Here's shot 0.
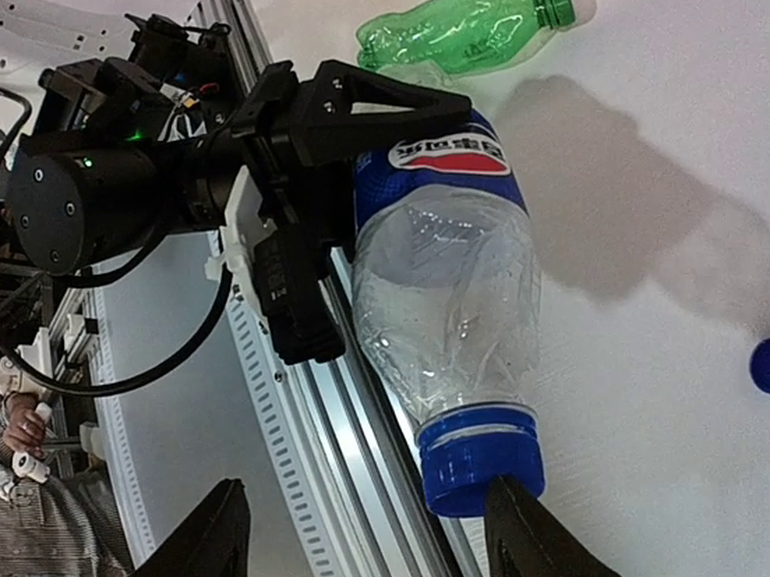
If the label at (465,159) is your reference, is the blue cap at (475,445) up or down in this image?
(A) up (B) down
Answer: B
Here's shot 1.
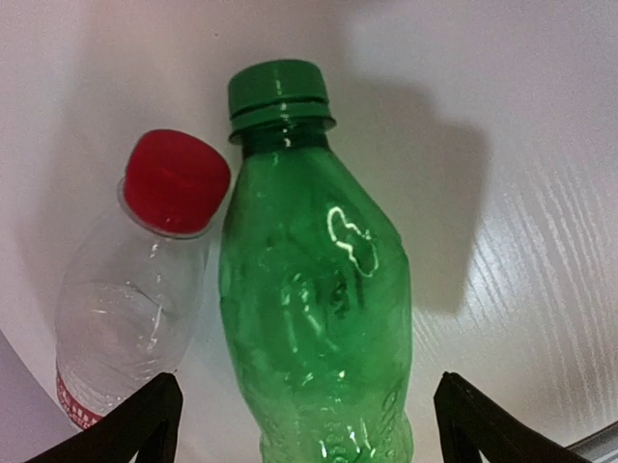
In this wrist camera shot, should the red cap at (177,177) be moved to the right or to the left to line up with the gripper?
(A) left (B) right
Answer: B
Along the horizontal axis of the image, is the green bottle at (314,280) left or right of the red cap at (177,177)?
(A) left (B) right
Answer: B
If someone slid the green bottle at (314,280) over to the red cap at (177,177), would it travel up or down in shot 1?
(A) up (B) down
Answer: A
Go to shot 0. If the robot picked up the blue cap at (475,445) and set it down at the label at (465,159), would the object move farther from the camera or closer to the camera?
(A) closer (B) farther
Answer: B
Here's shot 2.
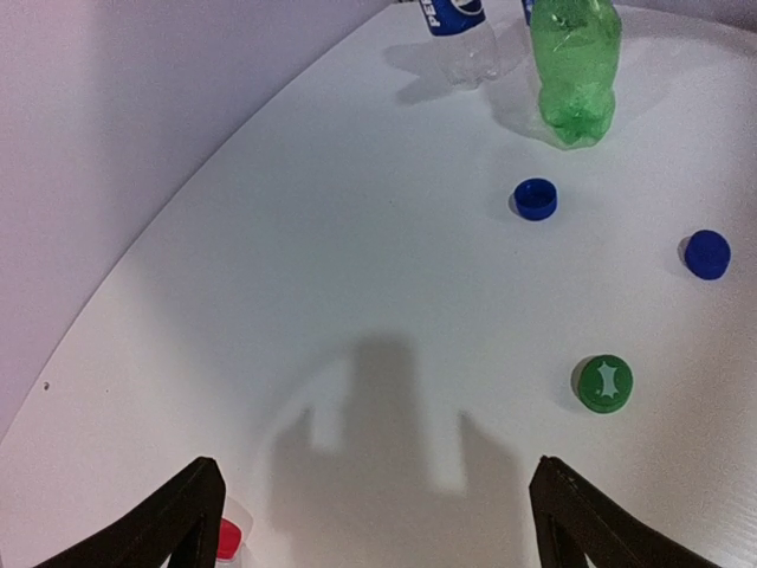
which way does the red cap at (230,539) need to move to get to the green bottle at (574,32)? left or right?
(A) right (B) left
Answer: A
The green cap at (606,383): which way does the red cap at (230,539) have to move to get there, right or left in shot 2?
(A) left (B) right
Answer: B
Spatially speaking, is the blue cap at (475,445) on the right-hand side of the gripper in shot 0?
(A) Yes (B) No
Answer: A
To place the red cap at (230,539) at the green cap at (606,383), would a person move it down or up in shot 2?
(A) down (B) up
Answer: B
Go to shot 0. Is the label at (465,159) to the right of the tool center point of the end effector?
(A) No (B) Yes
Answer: B
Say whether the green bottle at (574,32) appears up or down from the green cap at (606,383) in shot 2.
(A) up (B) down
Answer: A
